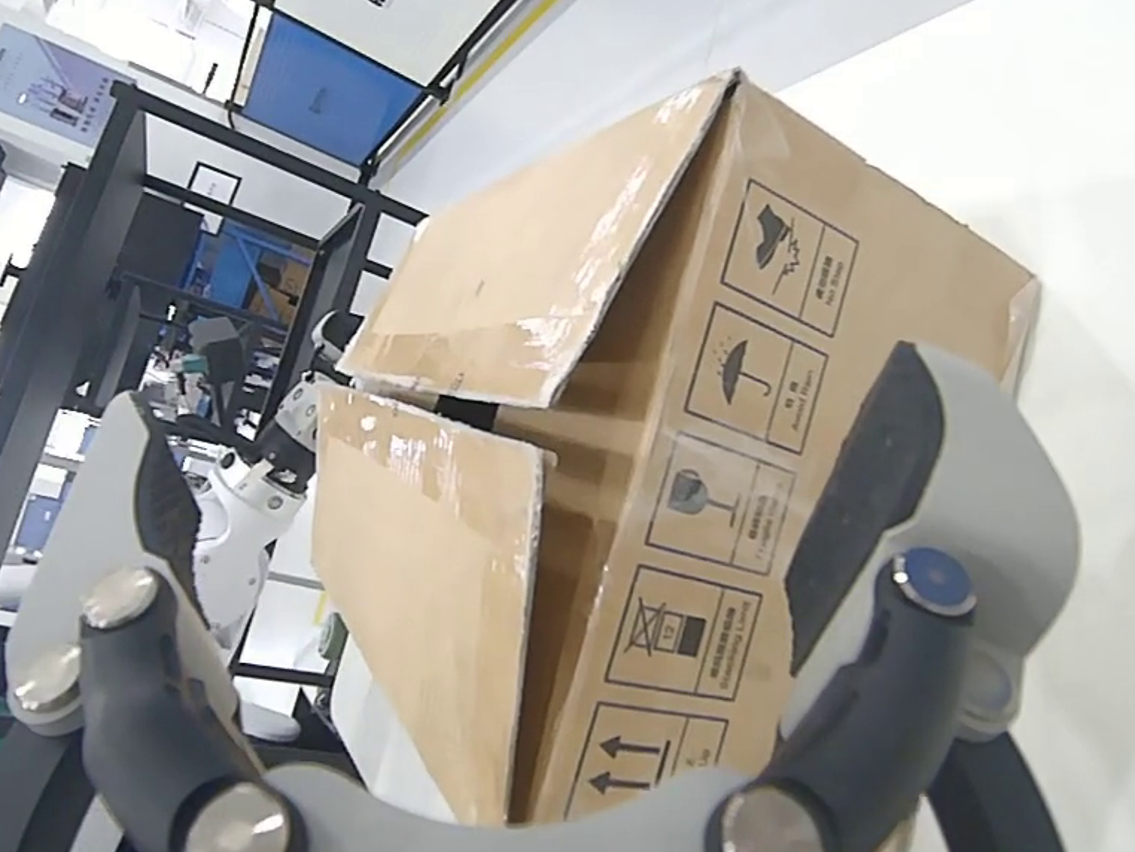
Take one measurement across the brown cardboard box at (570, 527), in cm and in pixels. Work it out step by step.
Actual size ≈ 24.4 cm
Edge pixels: (421, 754), (828, 135)
Size in pixels = sqrt((828 - 421)^2 + (754 - 135)^2) = 741 px
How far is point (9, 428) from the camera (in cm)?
77.8
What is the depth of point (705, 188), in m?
0.21
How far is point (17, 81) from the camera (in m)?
2.94
